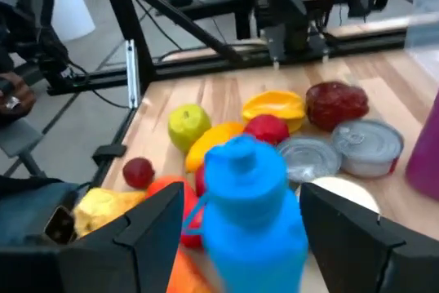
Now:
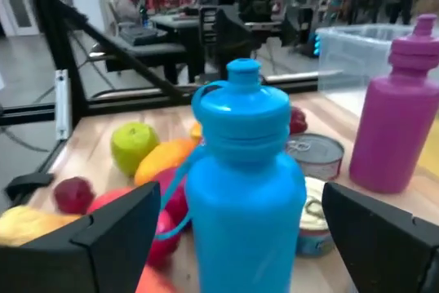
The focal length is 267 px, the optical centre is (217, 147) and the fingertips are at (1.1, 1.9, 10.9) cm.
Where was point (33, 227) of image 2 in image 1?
[105, 208]
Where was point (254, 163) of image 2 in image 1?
[256, 225]
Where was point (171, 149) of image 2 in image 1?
[220, 136]
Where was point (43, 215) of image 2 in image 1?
[113, 197]
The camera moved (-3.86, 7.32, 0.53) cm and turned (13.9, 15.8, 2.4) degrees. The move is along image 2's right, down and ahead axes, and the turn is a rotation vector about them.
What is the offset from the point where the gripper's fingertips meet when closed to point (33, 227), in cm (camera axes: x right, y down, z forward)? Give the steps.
In image 1: (105, 208)
Lens distortion: small
With the camera's turn undone = (105, 208) rotated by (-13.9, -15.8, -2.4) degrees = (-10, 310)
Parallax in y = 310 - 227 = 83 px
Pixels from centre = 310 - 147 = 163 px
Depth = (focal length * move down - pixels from centre * move ahead) / parallax = (267 * 7.32 - 163 * 0.53) / 83 = (1954.44 - 86.39) / 83 = 1868.05 / 83 = 22.5 cm
Right of the camera ≈ -15.7 cm
Down from the camera ≈ 6.8 cm
Offset = (right, down, depth) - fingertips = (-15.7, 6.8, 22.5) - (1.1, 1.9, 10.9) = (-16.8, 4.9, 11.6) cm
If I closed now, would that point be between the fingertips? no
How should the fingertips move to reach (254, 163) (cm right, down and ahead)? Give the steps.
In image 1: (256, 225)
Lens distortion: small
With the camera's turn undone = (256, 225) rotated by (-13.9, -15.8, -2.4) degrees = (187, 302)
Parallax in y = 302 - 163 = 139 px
Pixels from centre = 302 - 147 = 155 px
Depth = (focal length * move down - pixels from centre * move ahead) / parallax = (267 * 7.32 - 155 * 0.53) / 139 = (1954.44 - 82.15) / 139 = 1872.29 / 139 = 13.5 cm
Right of the camera = (x - centre x) * depth / focal length = (254 - 217) * 13.5 / 267 = 1.9 cm
Down from the camera = (y - centre y) * depth / focal length = (163 - 147) * 13.5 / 267 = 0.8 cm
Offset = (right, down, depth) - fingertips = (1.9, 0.8, 13.5) - (1.1, 1.9, 10.9) = (0.8, -1.1, 2.6) cm
If I closed now, would that point be between the fingertips? no
